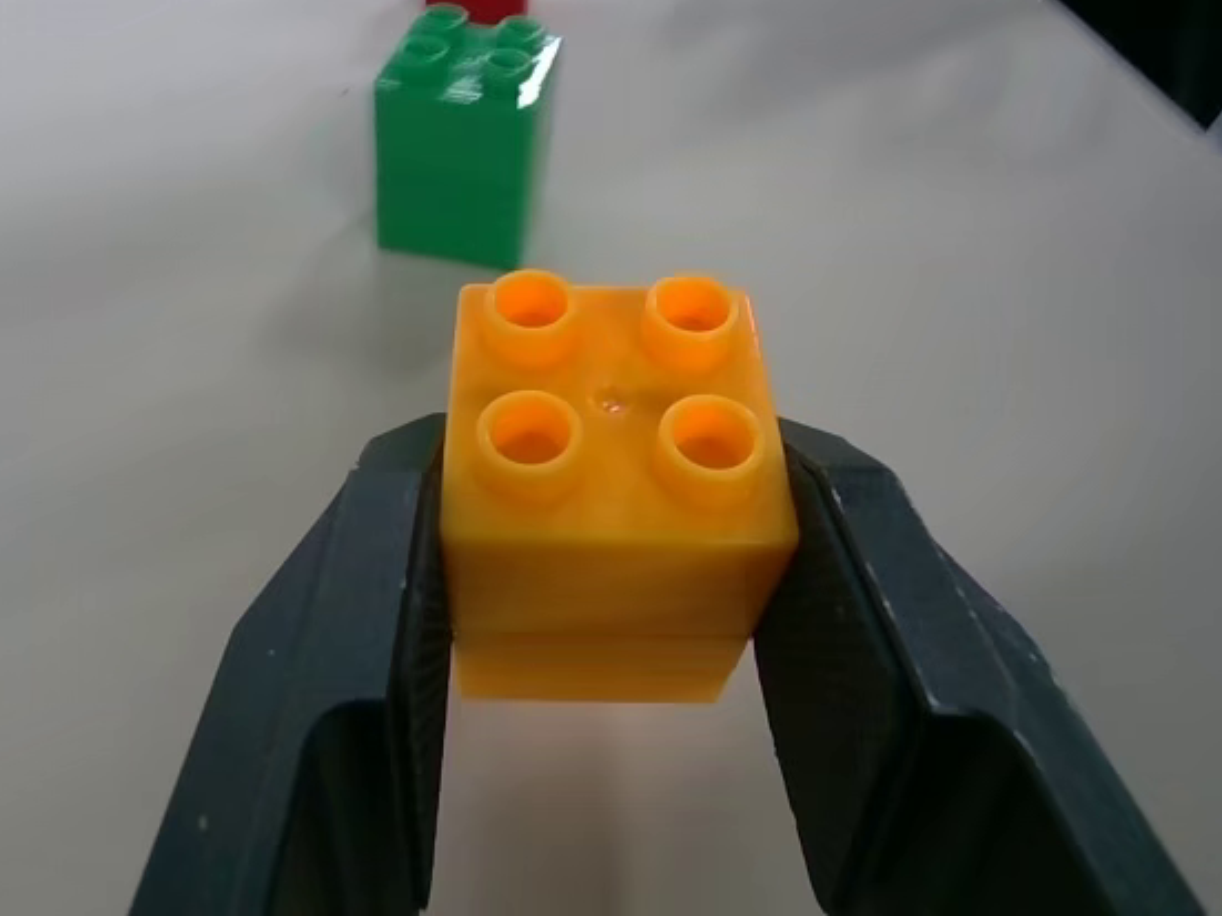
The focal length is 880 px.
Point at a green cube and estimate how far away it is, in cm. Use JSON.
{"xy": [466, 89], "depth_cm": 17.0}
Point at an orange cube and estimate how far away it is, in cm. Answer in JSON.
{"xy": [617, 526], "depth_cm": 7.7}
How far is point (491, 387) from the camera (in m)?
0.09
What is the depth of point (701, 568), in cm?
7.9
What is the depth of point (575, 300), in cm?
9.2
